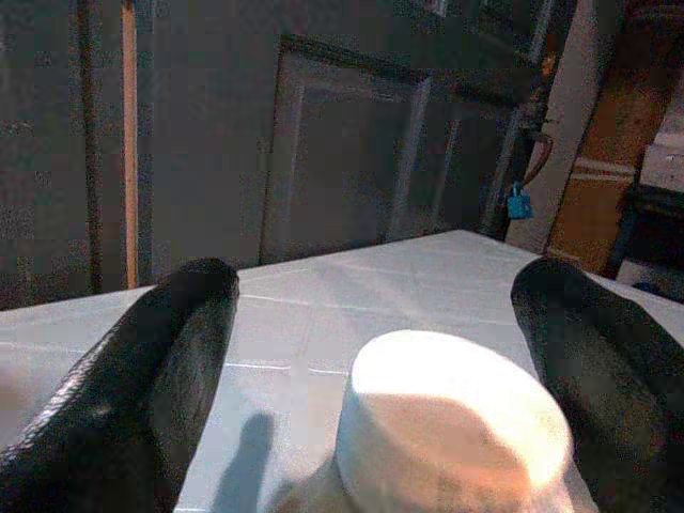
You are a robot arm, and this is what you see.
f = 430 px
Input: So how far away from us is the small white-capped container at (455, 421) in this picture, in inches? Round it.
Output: Looks like 3 inches.
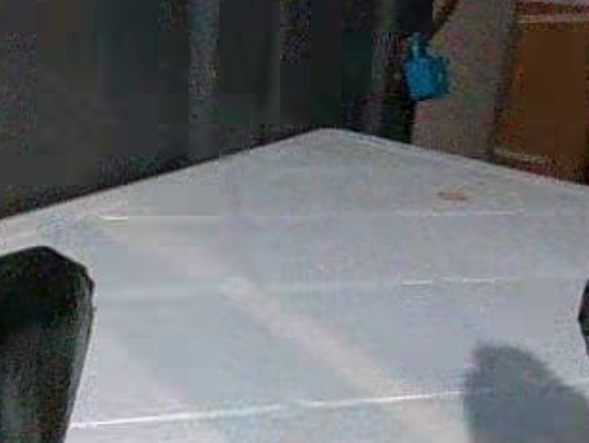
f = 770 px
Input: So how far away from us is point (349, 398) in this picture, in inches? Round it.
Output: Looks like 13 inches.
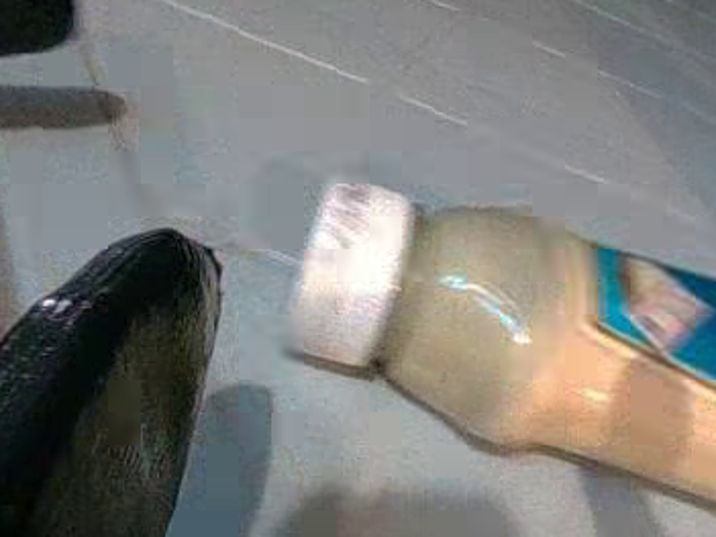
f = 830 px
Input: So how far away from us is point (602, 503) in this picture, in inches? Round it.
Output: Looks like 7 inches.
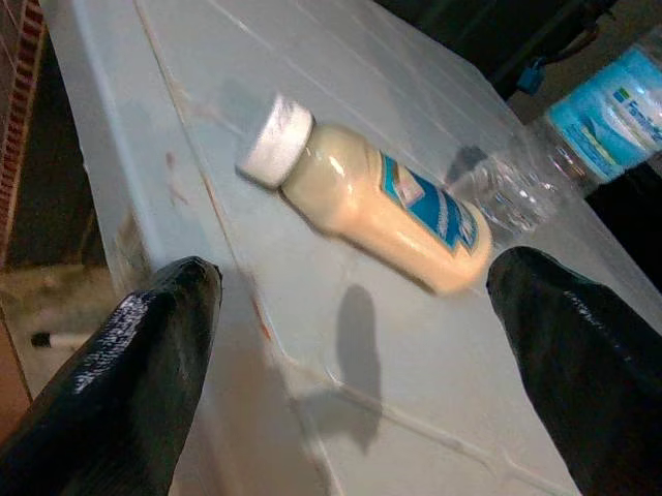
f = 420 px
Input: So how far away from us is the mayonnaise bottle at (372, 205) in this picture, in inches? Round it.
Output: Looks like 7 inches.
